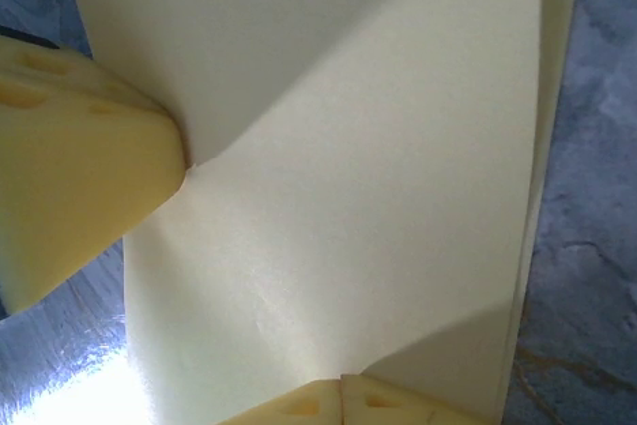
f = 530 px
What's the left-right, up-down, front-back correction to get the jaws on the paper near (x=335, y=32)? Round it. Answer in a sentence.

For the tool tip to get to the paper near (x=335, y=32), move it 0 centimeters to the left, 6 centimeters up and 1 centimeter forward.

